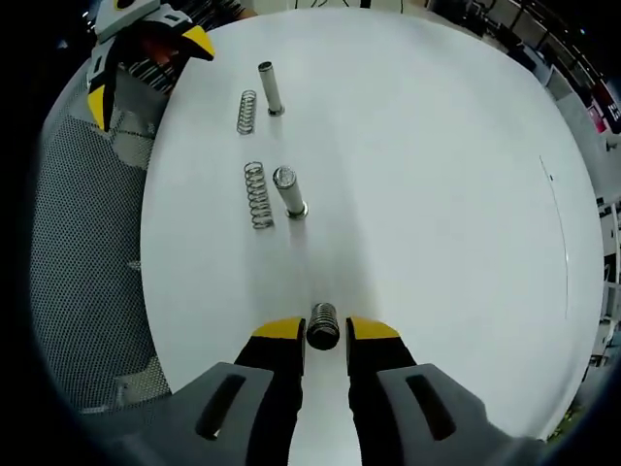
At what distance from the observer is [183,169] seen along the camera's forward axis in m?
0.166

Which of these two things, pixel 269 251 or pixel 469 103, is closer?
pixel 269 251

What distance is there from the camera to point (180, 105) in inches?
7.48

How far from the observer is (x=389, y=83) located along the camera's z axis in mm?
185

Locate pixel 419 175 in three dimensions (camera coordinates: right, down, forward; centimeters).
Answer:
(8.8, -4.8, 15.8)

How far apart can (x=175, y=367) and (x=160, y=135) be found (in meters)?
0.262

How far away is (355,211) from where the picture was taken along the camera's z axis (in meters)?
0.152

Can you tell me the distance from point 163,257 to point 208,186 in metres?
0.078

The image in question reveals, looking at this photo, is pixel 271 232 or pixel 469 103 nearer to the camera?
pixel 271 232

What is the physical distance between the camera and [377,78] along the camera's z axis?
0.187 m

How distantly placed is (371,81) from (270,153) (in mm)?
148

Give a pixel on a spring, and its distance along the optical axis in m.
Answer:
(322, 327), 0.097 m

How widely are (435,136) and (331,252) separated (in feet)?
0.515

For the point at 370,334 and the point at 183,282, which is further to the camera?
the point at 183,282

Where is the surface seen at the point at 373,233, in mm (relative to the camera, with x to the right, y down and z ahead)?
(41, 2, 148)

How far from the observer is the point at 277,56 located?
0.201 m

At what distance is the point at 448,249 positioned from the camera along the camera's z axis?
0.144m

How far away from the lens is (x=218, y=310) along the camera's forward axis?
138mm
